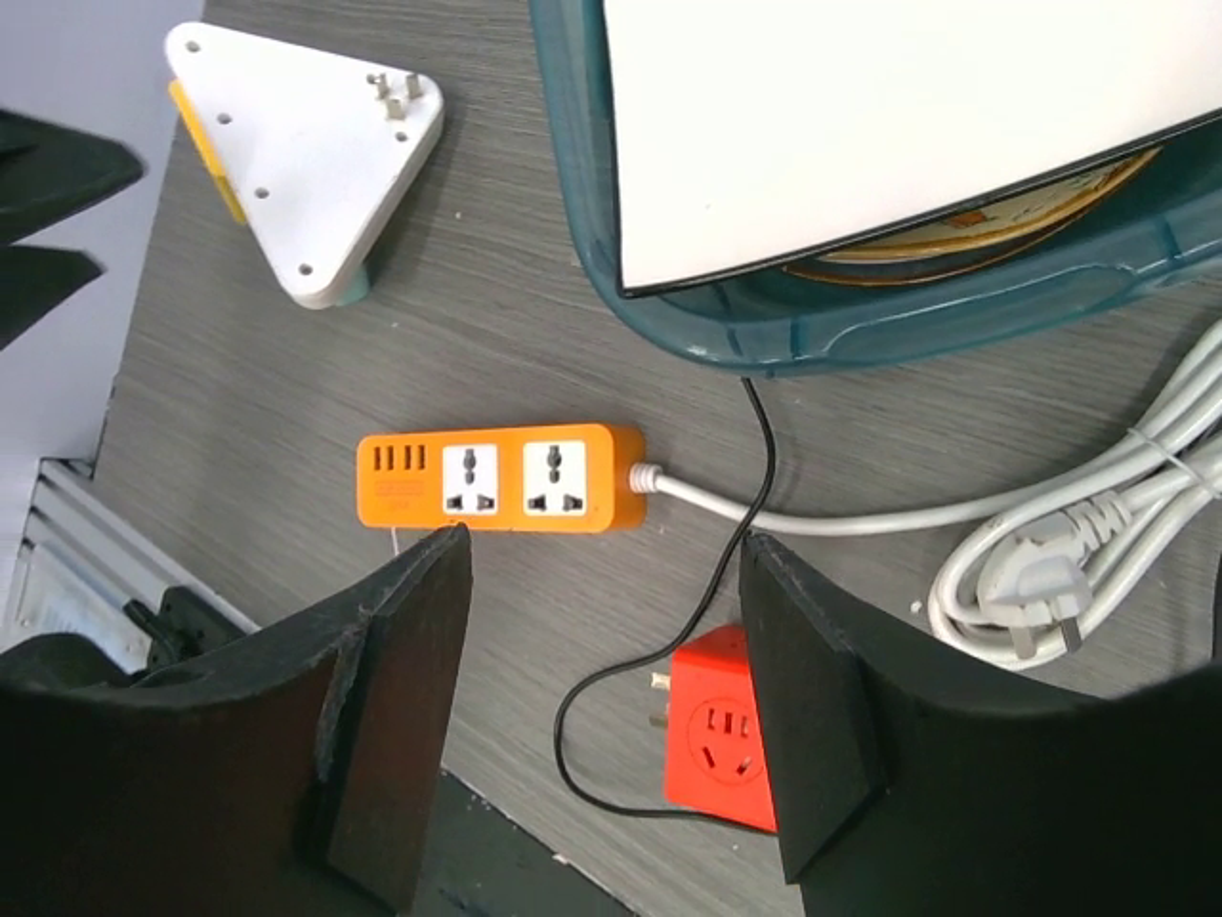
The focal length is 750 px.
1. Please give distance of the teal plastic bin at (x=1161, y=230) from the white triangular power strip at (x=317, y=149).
Estimated: 35.8 cm.
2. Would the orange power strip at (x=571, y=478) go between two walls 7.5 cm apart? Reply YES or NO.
YES
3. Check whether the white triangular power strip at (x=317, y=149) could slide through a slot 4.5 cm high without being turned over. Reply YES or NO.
NO
